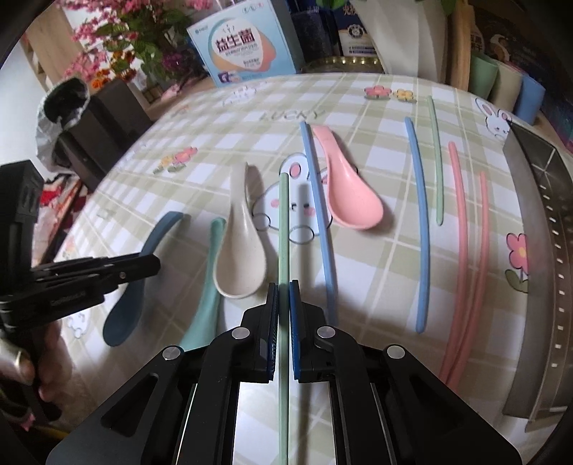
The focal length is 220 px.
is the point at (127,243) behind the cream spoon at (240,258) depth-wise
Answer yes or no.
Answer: Yes.
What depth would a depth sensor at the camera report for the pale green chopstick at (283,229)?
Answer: 14.3 cm.
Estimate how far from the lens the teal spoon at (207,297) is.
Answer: 15.1 cm.
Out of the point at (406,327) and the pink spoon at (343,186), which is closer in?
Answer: The point at (406,327).
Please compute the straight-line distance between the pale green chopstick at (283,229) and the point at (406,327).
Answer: 10.0 cm.
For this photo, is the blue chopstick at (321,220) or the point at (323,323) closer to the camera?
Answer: The point at (323,323).
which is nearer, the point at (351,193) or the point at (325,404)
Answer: The point at (325,404).
